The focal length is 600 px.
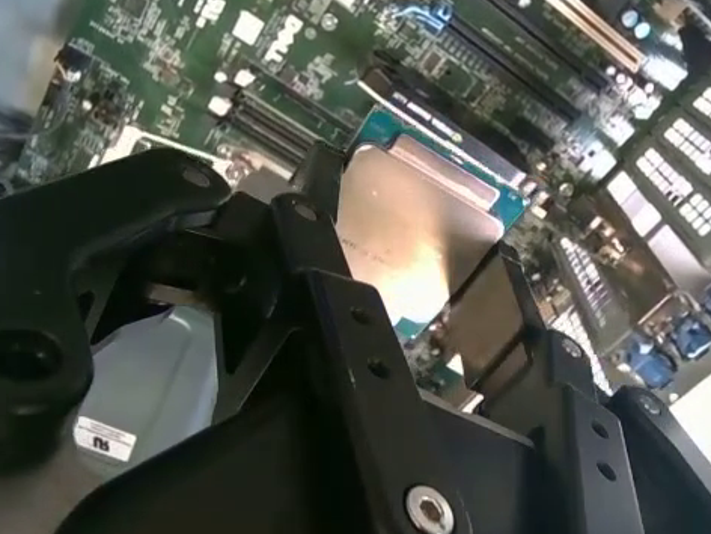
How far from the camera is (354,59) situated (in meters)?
0.311

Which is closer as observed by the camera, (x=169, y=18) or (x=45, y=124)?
(x=169, y=18)

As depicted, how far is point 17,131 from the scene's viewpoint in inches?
14.19

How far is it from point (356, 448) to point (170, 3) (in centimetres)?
29.6

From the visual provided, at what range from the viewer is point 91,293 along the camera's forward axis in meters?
0.086

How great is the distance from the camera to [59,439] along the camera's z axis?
0.211 ft

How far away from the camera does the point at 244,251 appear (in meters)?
0.108

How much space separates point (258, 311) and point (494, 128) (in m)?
0.256

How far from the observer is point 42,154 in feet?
1.153

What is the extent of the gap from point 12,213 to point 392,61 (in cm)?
25.9

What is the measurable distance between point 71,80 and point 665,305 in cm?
32.1

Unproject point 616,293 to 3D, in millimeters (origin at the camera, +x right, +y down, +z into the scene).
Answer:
(128, 13, 284)

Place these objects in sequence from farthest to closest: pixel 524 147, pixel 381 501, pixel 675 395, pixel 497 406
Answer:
pixel 524 147 > pixel 675 395 > pixel 497 406 > pixel 381 501

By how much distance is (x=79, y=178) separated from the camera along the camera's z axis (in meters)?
0.091

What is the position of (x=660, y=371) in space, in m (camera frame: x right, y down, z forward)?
(0.135, 0.047, 0.257)

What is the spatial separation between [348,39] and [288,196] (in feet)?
0.705

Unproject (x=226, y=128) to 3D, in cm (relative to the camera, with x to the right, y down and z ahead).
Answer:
(-7.2, -7.7, 33.6)

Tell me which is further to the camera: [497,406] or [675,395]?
[675,395]

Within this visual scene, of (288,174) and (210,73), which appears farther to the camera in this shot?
(288,174)

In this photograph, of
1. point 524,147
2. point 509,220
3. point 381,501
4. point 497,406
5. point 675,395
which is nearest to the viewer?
point 381,501

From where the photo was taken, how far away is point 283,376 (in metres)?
0.089

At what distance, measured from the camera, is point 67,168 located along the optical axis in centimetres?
35.5
